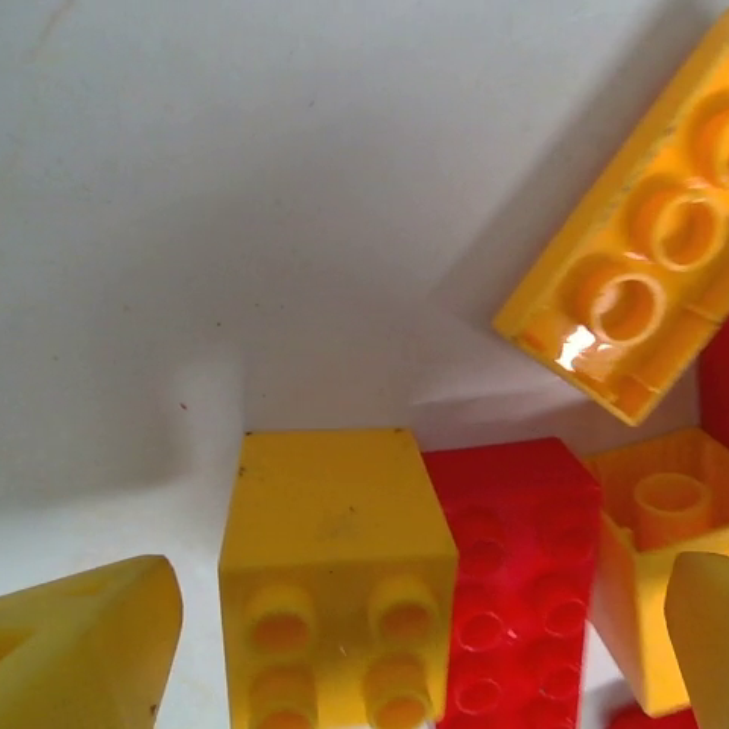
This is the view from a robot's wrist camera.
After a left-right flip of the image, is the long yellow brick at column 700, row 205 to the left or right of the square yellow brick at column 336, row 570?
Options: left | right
left

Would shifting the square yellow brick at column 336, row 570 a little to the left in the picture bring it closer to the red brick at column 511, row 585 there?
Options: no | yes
no

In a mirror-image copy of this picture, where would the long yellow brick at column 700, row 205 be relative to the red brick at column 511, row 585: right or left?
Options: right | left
left

